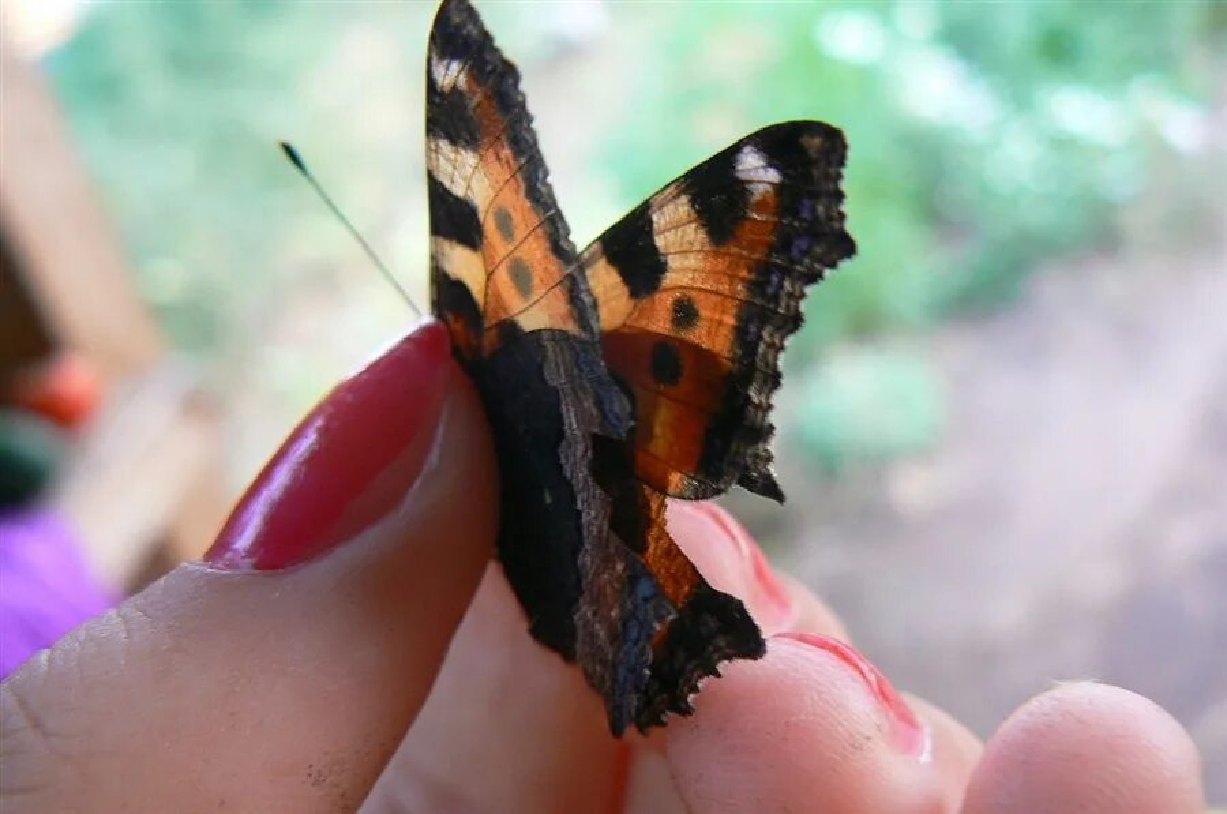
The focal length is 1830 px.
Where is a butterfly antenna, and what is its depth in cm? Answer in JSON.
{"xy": [345, 222], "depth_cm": 8.4}
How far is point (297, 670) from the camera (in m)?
0.08
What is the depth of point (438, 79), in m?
0.08
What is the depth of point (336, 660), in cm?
8.3
